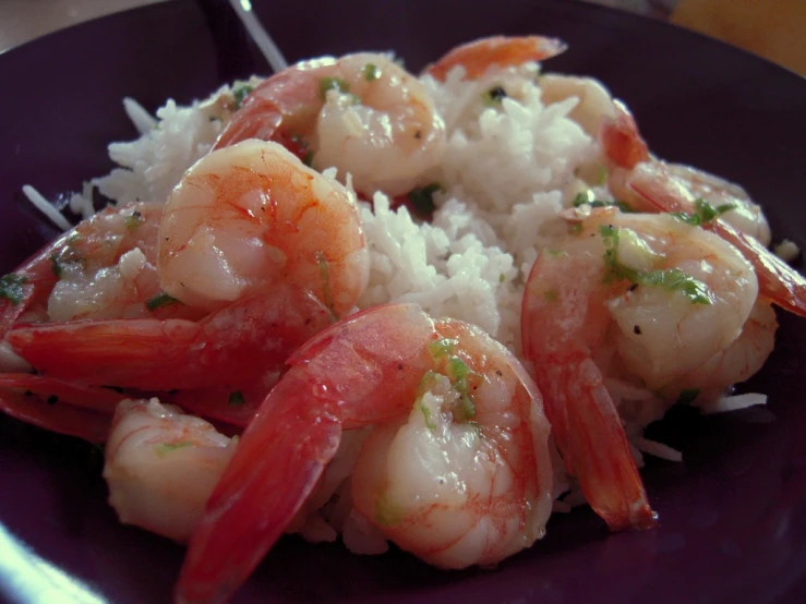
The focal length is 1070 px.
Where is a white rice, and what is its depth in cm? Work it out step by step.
Pixel: (425, 257)
Endpoints: (115, 143), (742, 399)
Size in the image = √((742 − 115)² + (399 − 143)²) = 677 px
True size ≈ 12.6 cm
Distance = focal length × true size ÷ size in the image = 1070 × 12.6 ÷ 677 = 19.9 cm
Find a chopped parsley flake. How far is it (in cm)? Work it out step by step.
Pixel: (650, 276)
Endpoints: (604, 252), (710, 301)
Size in the image = √((710 − 604)² + (301 − 252)²) = 117 px
True size ≈ 1.8 cm
Distance = focal length × true size ÷ size in the image = 1070 × 1.8 ÷ 117 = 16.5 cm
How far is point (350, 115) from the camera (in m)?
0.19
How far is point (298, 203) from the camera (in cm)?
15.8
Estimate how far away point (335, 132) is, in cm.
18.7
